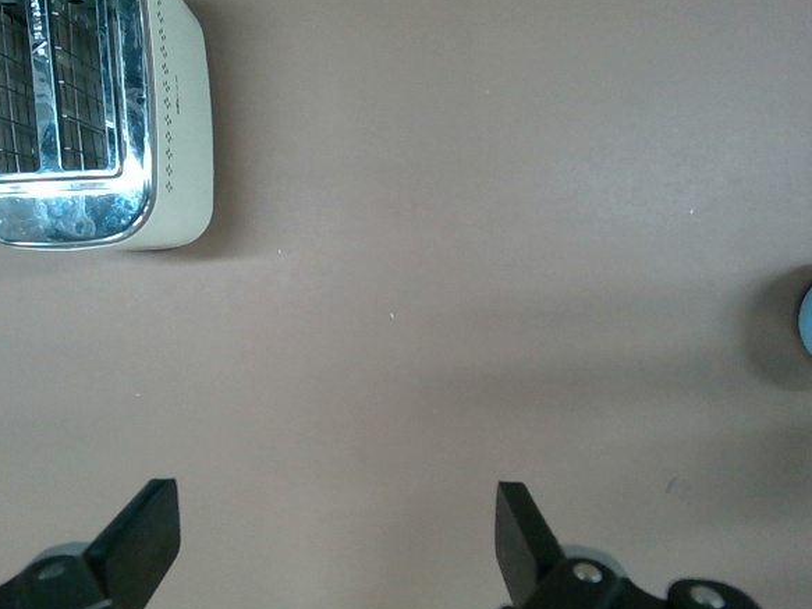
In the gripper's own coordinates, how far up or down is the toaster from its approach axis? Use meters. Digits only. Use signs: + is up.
0.226
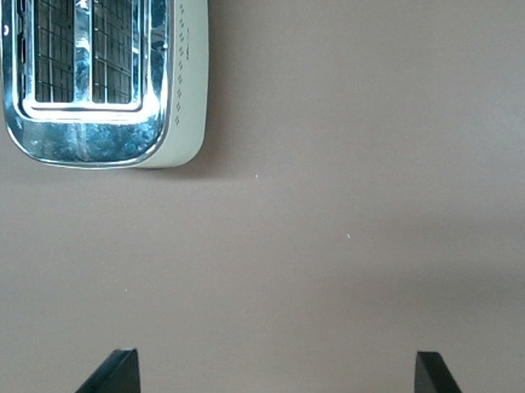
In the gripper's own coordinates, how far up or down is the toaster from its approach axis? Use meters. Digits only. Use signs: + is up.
0.219
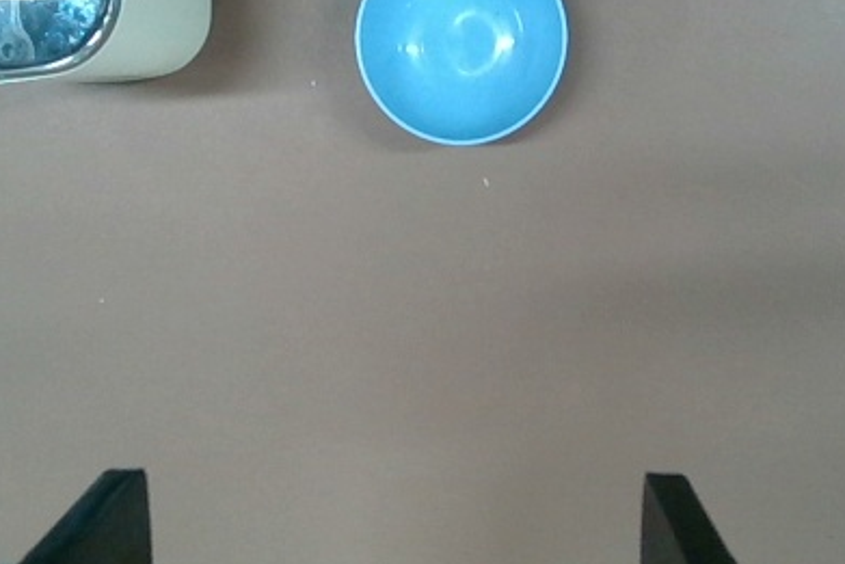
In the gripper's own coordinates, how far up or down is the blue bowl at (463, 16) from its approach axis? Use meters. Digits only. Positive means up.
0.155
